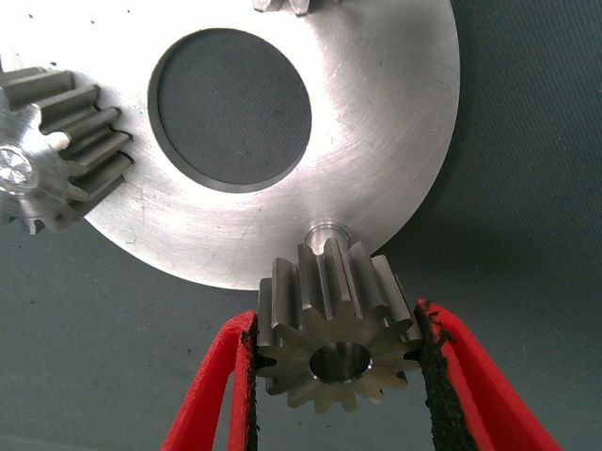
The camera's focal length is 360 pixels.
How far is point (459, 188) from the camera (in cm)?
12.7
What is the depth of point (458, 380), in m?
0.070
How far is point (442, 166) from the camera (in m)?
0.123
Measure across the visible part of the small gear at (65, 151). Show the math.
Actual size ~ 4.4 cm
Edges: (65, 71), (65, 225)
Size in pixels = 225 - 71 = 154 px
